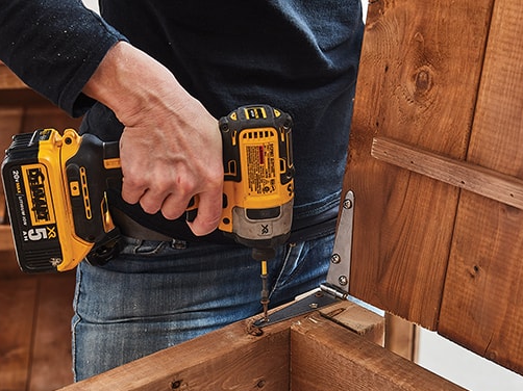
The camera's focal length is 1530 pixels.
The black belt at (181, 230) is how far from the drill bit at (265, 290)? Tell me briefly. That's roughly 0.10 m.
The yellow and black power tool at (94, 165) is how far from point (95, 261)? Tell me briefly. That's roughly 0.11 m.
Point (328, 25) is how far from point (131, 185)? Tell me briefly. That's roughly 0.23 m.
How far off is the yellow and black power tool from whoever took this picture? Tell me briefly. 1.25 m, roughly.
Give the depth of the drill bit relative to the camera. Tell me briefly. Roughly 1.28 m from the viewpoint.
